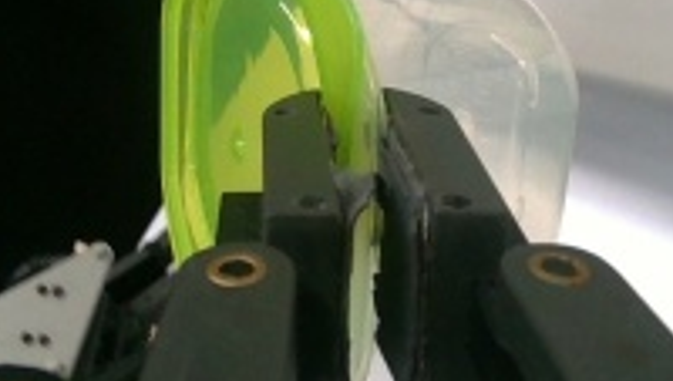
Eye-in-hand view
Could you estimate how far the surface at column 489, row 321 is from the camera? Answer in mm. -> 76
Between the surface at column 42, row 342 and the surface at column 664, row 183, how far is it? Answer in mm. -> 266
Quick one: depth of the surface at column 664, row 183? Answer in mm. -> 297
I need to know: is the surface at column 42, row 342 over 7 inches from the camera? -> yep
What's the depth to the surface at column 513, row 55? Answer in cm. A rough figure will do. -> 16
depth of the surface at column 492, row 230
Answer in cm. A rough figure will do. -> 8
